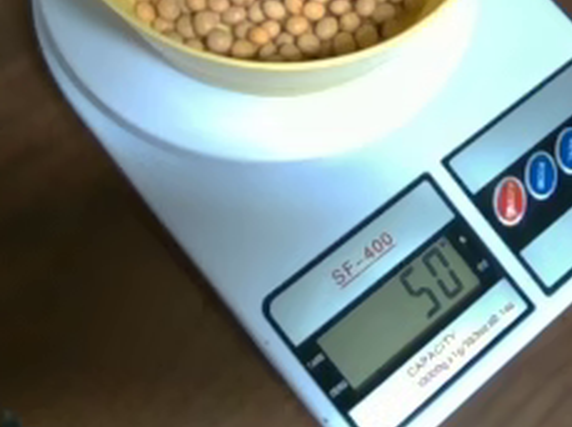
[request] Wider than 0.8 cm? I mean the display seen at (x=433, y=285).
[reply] yes
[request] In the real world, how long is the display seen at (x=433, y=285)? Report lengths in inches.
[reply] 2.0 in
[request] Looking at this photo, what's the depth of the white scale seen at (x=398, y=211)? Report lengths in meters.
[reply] 0.257 m
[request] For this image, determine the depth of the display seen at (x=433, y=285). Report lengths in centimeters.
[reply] 25.4 cm
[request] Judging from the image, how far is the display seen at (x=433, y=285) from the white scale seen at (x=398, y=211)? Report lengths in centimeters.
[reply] 2.6 cm
